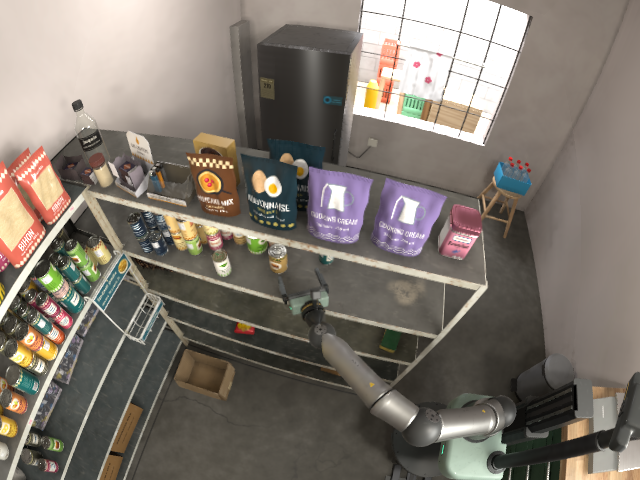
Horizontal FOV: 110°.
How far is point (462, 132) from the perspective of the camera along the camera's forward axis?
260.4cm

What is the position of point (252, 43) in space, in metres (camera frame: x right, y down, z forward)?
(-0.544, -1.584, 2.324)

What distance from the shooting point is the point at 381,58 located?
3.488 m

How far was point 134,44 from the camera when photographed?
1259 millimetres

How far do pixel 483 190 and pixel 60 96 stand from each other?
319.6cm

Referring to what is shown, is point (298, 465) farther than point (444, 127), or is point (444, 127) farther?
point (444, 127)

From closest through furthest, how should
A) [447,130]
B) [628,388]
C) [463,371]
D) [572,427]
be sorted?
[628,388], [572,427], [463,371], [447,130]

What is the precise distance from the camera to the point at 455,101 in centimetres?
286.3

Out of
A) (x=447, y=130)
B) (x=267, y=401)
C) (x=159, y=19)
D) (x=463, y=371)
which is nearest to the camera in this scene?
(x=159, y=19)

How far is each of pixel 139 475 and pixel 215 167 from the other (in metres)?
1.816

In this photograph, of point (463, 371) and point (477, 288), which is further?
point (463, 371)

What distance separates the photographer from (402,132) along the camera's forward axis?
2.650 meters

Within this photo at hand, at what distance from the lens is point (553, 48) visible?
5.539ft

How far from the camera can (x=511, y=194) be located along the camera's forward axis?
232.5 cm

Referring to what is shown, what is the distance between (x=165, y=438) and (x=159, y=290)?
0.942 meters

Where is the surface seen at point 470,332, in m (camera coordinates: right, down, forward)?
(1.036, 0.637, 2.072)

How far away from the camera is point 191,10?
5.148 feet

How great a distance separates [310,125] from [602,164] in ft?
6.831

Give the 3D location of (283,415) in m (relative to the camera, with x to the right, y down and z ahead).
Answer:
(-0.207, 0.995, 1.700)

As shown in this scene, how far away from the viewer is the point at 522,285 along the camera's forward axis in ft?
7.639

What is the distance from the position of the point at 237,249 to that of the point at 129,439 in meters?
1.333

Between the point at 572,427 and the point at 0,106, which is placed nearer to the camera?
the point at 0,106

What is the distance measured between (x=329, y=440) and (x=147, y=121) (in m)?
2.030
